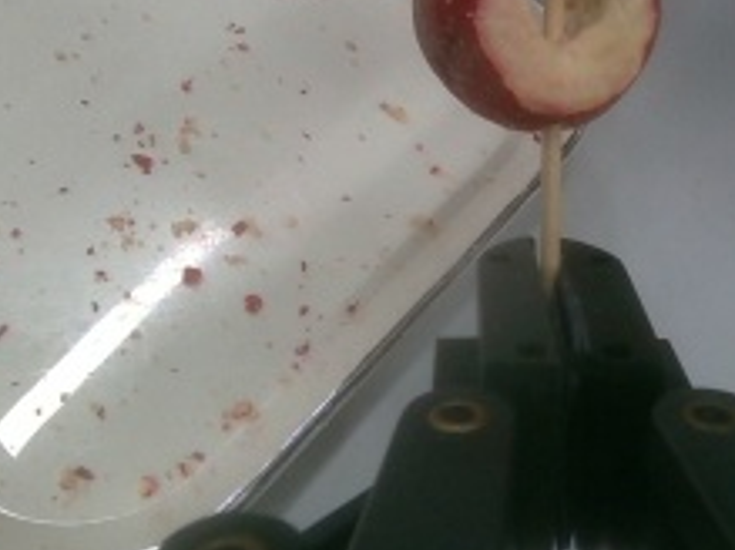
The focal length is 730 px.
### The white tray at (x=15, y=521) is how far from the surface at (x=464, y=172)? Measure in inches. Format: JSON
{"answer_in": 4.0}

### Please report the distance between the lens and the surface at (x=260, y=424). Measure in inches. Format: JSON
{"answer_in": 4.8}

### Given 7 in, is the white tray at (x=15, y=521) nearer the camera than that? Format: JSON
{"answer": true}

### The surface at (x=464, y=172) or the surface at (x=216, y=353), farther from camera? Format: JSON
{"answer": "surface at (x=464, y=172)"}

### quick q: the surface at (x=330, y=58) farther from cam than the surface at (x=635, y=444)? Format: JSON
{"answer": true}

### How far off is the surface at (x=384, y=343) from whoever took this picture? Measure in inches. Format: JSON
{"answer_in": 4.7}

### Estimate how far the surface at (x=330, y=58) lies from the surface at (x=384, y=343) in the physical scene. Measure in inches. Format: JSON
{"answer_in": 2.7}

